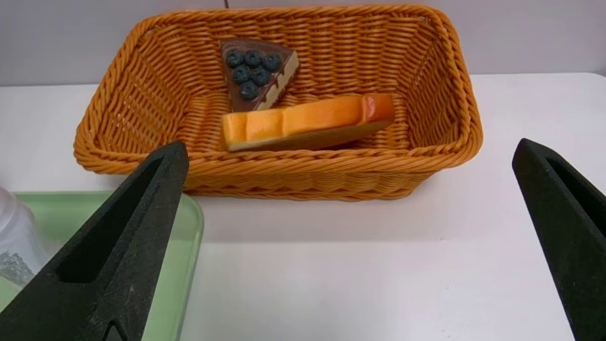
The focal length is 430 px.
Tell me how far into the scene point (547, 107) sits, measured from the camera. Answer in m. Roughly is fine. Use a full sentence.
The distance between the lens and point (547, 107) is 0.43 metres.

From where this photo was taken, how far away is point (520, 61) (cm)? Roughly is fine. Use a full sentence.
Seen from the camera, point (520, 61) lies at a depth of 45 centimetres.

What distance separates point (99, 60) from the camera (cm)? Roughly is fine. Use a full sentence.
In this image, the depth of point (99, 60) is roughly 47 centimetres.

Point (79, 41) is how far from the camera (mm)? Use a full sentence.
The distance from the camera to point (79, 41) is 456 millimetres.

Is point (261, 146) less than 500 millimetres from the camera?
Yes

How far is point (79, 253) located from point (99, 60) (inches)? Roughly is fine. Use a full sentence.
From point (79, 253) to point (99, 60) it is 18 inches.

